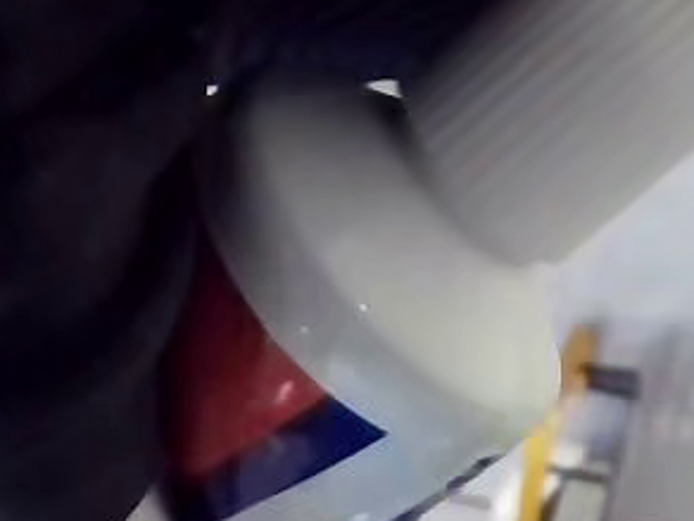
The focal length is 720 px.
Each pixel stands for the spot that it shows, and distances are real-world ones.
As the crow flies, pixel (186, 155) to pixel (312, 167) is 1.5 centimetres.
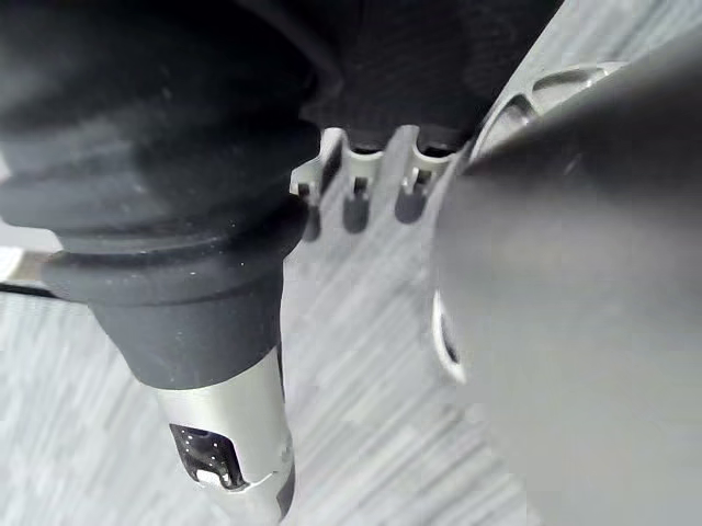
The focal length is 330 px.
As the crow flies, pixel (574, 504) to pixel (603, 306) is 5.2 centimetres.
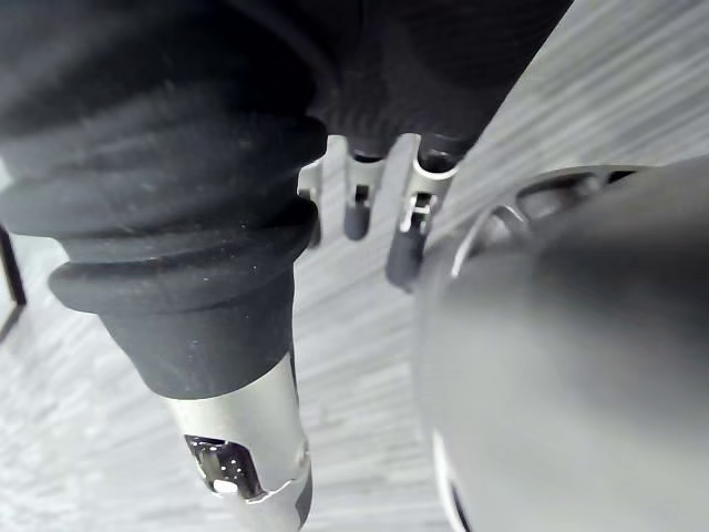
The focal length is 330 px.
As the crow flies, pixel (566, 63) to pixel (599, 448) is 51.1 centimetres.
